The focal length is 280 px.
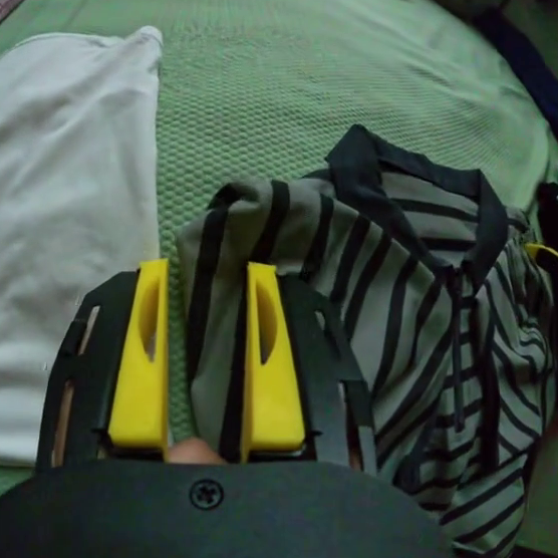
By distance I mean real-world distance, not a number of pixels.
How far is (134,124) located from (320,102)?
0.21m

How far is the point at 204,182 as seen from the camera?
0.22 m

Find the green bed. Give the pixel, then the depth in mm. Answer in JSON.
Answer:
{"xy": [288, 43], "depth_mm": 325}

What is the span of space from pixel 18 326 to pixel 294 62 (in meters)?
0.42

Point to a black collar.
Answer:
[487, 232]

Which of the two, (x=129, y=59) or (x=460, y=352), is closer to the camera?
(x=129, y=59)

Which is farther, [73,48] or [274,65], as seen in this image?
[274,65]

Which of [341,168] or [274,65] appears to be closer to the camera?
[341,168]

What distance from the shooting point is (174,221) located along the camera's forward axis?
0.681 ft

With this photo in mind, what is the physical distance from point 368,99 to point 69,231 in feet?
1.28

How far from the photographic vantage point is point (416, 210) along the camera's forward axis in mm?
307

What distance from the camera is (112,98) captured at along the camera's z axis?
7.63 inches

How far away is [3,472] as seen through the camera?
0.12 meters

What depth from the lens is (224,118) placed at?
0.804 ft

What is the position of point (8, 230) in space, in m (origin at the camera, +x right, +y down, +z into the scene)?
(-0.210, -0.041, 0.151)

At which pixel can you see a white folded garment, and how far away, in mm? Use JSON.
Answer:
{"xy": [17, 234], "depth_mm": 154}

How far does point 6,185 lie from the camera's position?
15.2cm

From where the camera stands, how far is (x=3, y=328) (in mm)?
145

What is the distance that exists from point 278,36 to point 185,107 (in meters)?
0.23

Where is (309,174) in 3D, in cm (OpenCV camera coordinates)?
(3.1, -9.8, 25.8)
